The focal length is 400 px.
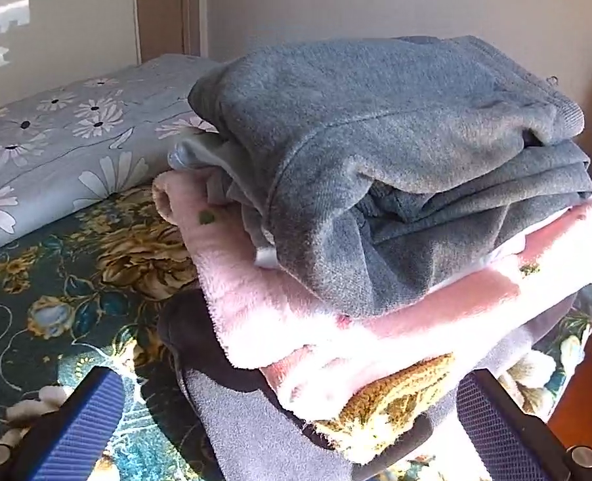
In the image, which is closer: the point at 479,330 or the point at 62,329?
the point at 479,330

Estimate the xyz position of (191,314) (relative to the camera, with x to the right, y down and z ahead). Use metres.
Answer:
(-0.091, 0.065, 0.340)

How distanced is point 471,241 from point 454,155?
40 mm

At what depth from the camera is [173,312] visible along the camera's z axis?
346 mm

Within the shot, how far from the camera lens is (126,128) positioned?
82.1cm

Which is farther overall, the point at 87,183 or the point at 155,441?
the point at 87,183

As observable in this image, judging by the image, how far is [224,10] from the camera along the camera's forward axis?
3078mm

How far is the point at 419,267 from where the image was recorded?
156 mm

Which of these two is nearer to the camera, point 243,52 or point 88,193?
point 88,193

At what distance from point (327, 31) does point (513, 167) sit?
8.358 ft

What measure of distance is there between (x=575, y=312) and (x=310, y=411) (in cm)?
46.8

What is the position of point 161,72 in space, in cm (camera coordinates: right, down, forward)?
(-48.7, -61.5, 132.1)

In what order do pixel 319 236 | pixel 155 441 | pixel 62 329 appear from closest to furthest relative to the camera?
pixel 319 236, pixel 155 441, pixel 62 329

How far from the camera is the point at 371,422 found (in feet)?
0.617

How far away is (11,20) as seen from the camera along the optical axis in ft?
4.085

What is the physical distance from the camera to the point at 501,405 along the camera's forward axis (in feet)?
0.284

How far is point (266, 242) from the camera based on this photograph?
0.185m

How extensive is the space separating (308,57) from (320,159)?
91 millimetres

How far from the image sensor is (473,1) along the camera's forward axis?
157.4 cm

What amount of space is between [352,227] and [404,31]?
2.232m

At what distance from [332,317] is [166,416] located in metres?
0.279

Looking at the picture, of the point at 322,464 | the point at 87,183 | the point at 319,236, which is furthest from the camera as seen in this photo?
the point at 87,183

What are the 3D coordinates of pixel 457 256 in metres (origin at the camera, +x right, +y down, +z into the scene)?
(0.070, 0.007, 0.165)
